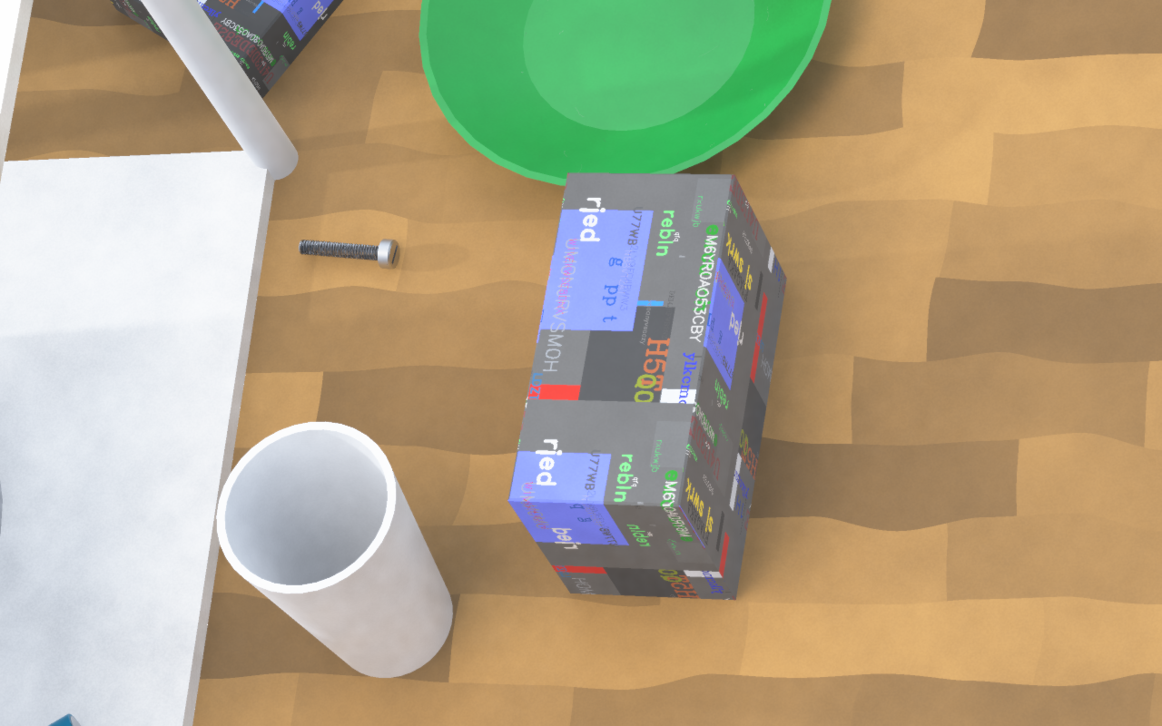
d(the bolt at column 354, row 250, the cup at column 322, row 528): 14 cm
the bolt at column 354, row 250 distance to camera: 176 cm
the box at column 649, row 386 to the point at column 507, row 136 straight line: 18 cm
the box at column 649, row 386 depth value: 161 cm
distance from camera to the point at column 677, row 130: 174 cm
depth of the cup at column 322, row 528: 167 cm
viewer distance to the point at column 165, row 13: 168 cm
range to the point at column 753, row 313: 167 cm
